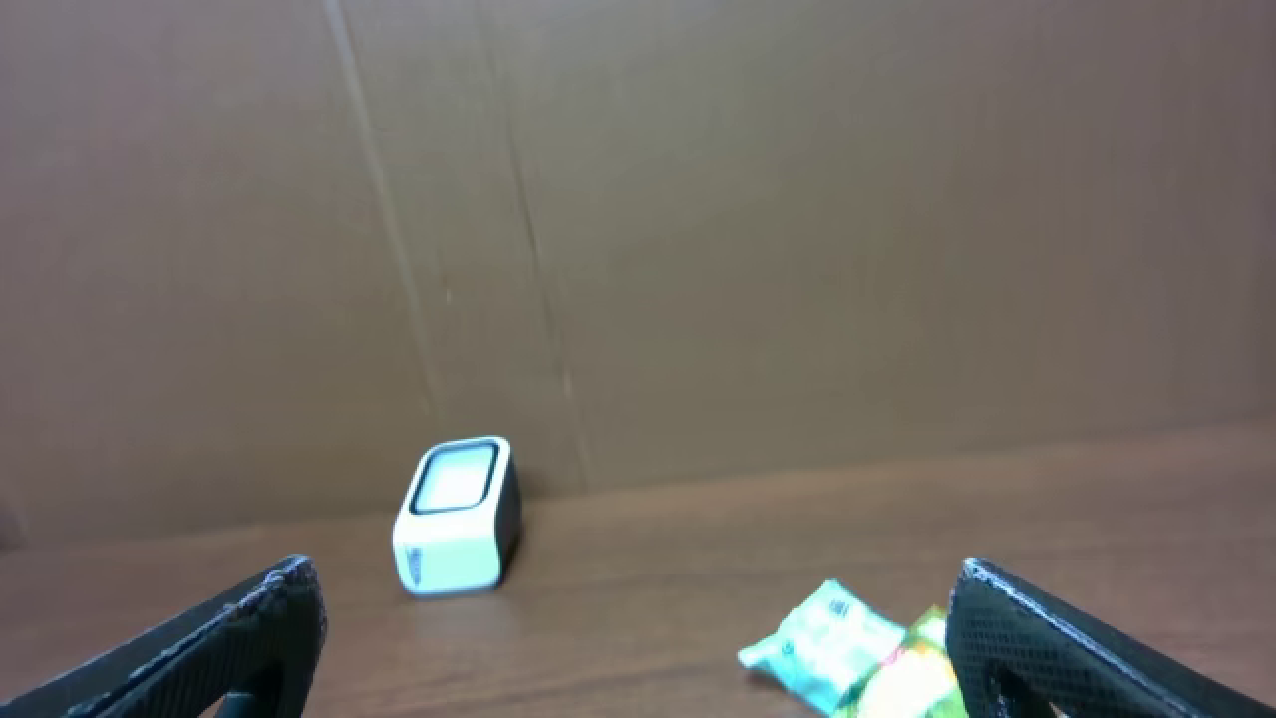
Before I do anything, I need to know how wide the white barcode scanner at (459, 525) is.

around 10.7 centimeters

Is the white barcode scanner at (459, 525) farther from the camera than the teal wipes packet at (834, 639), or is it the other way around?

the white barcode scanner

Using depth, how far is the white barcode scanner at (459, 525) from the teal wipes packet at (834, 639)?

around 30.5 centimeters

